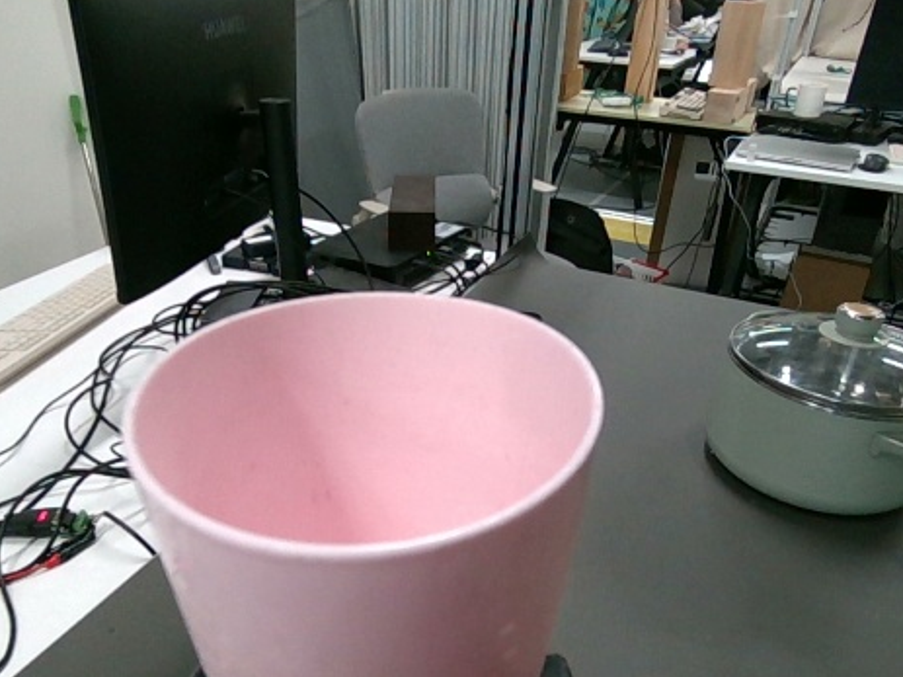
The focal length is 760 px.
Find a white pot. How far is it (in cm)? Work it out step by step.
Pixel: (831, 420)
Edge pixels: (807, 506), (867, 306)
Span in pixels = √((867 - 807)² + (506 - 306)²) = 209 px
Real span ≈ 21.5 cm
Distance from the camera = focal length · real span / span in pixels = 760 · 21.5 / 209 = 78.2 cm
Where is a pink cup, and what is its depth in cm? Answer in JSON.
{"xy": [359, 465], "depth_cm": 15.0}
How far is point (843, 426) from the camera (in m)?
0.72
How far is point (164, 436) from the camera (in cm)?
11.3
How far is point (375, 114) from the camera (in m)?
2.15
